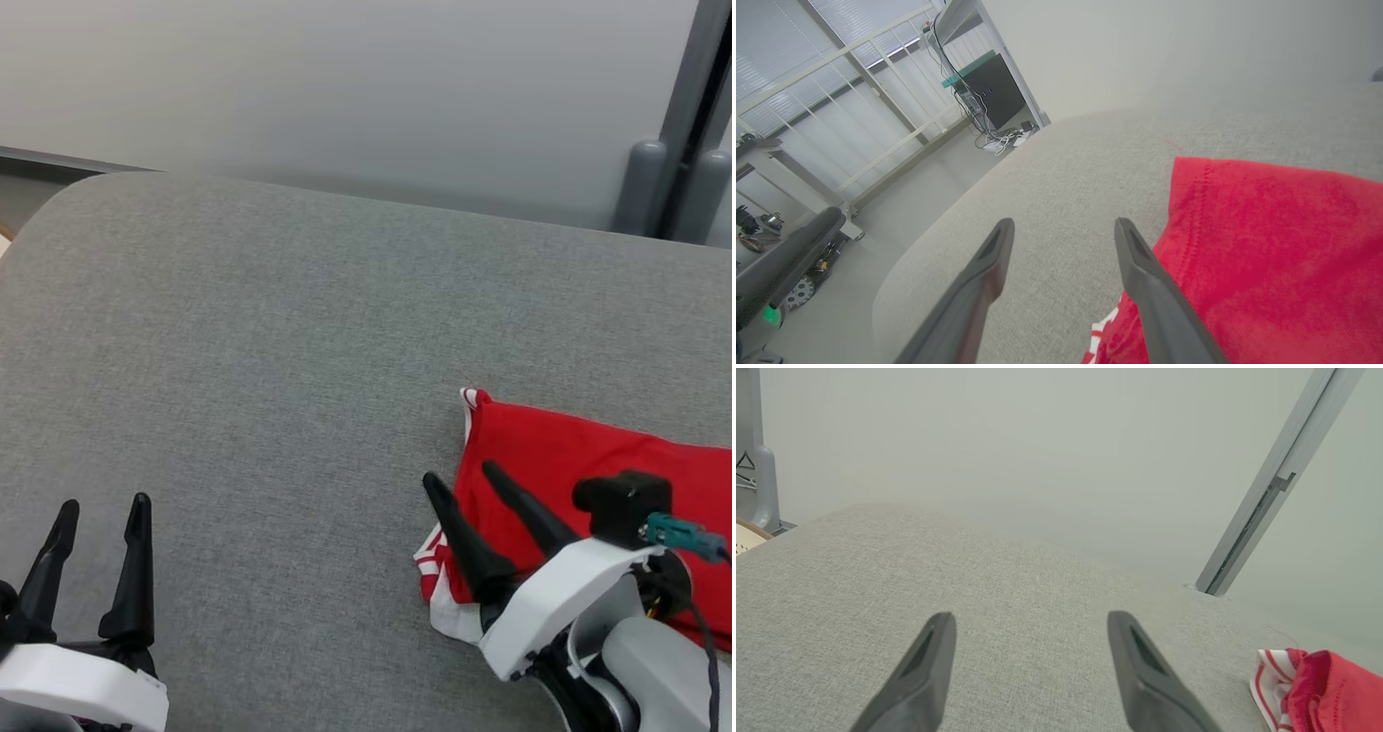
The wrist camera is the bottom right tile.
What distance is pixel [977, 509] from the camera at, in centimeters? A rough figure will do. I'd estimate 80 cm.
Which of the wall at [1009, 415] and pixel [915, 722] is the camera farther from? That would be the wall at [1009, 415].
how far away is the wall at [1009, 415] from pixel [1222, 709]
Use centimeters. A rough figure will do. About 62 cm apart.
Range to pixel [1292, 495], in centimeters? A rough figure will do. 72 cm.
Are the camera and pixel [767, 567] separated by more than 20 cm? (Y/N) Y
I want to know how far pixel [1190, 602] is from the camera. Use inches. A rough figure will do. 17 in from the camera.
